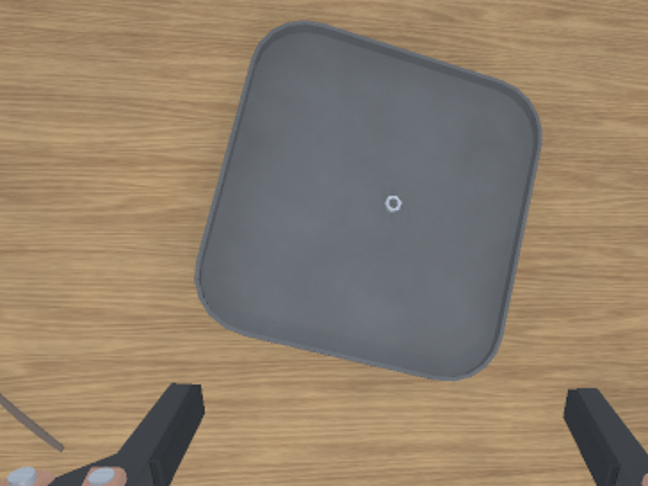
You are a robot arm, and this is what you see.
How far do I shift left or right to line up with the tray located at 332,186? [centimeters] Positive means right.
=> -3.4
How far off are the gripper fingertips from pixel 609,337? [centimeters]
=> 29.2
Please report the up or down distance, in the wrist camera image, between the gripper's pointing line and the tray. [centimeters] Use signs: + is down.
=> -0.3
